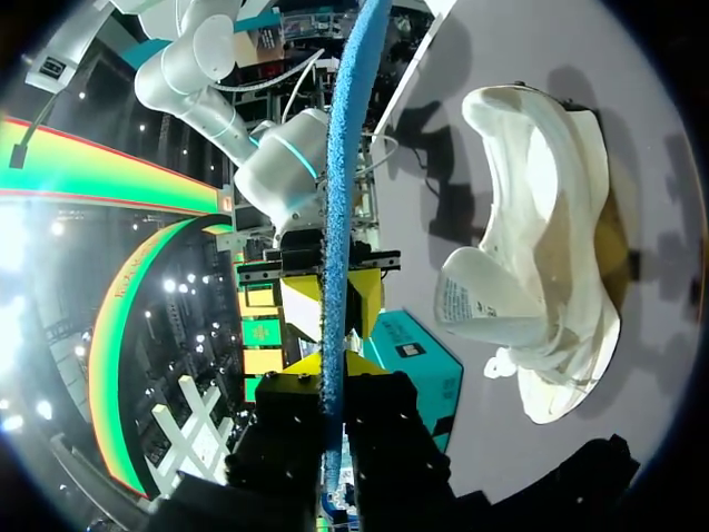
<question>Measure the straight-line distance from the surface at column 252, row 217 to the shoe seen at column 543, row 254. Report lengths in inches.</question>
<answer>90.1 inches</answer>
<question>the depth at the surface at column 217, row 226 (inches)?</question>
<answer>209.4 inches</answer>
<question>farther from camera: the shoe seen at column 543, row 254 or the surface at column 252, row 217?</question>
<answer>the surface at column 252, row 217</answer>
